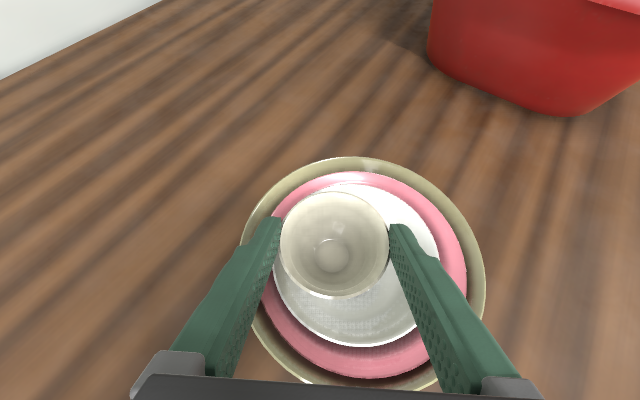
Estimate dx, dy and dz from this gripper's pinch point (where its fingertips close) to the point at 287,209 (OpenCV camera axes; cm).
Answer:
(-3.5, -1.2, 5.5)

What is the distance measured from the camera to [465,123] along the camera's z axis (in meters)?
0.357

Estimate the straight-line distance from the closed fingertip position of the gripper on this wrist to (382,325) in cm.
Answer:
8.1

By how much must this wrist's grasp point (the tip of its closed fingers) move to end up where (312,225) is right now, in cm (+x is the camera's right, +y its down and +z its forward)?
(-1.4, -0.3, 1.9)

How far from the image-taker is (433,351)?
91 millimetres

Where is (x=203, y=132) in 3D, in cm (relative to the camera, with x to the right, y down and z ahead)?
(-14.3, -8.3, 34.3)

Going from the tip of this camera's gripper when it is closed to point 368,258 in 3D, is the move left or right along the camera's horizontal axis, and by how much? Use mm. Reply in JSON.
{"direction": "right", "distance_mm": 21}

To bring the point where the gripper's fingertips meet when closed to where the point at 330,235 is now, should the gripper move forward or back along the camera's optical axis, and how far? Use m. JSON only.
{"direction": "forward", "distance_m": 0.026}

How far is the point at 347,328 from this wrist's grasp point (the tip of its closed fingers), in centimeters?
7.7

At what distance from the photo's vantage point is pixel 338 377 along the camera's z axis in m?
0.169

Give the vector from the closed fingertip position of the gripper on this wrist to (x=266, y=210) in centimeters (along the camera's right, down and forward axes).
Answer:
(-5.1, -1.1, 5.3)

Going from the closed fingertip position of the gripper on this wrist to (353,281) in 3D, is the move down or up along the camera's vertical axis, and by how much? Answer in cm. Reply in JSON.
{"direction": "down", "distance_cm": 2.9}

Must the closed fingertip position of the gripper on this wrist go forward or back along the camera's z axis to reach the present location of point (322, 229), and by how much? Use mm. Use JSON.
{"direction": "forward", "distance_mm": 23}

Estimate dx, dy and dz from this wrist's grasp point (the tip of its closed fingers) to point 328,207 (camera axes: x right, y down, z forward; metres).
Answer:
(-0.003, -0.015, 0.015)

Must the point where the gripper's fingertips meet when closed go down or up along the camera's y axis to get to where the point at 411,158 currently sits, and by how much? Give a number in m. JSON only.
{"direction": "up", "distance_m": 0.068}

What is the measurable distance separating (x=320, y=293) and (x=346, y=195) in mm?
61

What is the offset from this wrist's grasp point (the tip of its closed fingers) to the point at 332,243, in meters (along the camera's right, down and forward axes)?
(0.000, 0.010, 0.025)

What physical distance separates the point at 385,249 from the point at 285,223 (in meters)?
0.060

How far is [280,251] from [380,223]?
0.061 meters

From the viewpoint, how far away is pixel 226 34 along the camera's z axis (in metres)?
0.449
